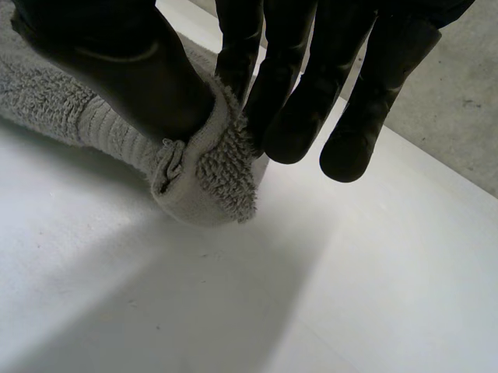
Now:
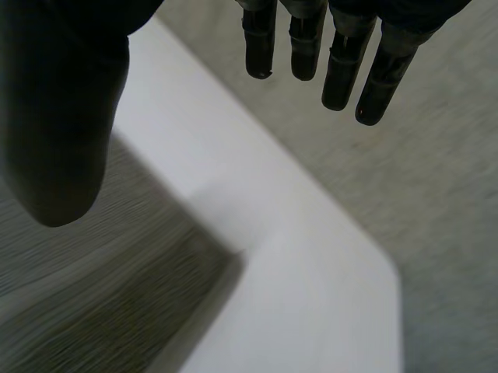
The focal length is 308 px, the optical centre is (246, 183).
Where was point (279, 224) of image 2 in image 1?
[417, 182]
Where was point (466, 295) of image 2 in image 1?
out of view
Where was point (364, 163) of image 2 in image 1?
[481, 119]
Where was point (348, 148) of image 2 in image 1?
[459, 107]
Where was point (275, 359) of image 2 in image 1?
[484, 299]
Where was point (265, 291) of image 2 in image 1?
[439, 237]
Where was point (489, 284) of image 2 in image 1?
out of view
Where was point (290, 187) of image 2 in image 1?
[407, 154]
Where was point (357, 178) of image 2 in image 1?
[475, 137]
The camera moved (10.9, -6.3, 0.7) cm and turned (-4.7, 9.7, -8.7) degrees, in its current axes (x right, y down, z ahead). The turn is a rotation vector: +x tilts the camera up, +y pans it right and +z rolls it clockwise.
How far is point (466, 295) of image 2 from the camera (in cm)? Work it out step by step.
Same point in image 1: out of view, so can't triangulate
Depth ≈ 56.7 cm
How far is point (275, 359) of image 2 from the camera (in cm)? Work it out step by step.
Same point in image 1: (484, 299)
Lens distortion: small
Without the rotation = (484, 299) rotated by (4.7, -9.7, 8.7) degrees = (389, 288)
Disparity in x = 389 - 275 = 114 px
Pixels from centre = 389 - 246 = 143 px
Depth = (focal length × move right - pixels from centre × move ahead) / disparity = (308 × 10.9 - 143 × 0.7) / 114 = (3357.2 - 100.1) / 114 = 3257.1 / 114 = 28.6 cm
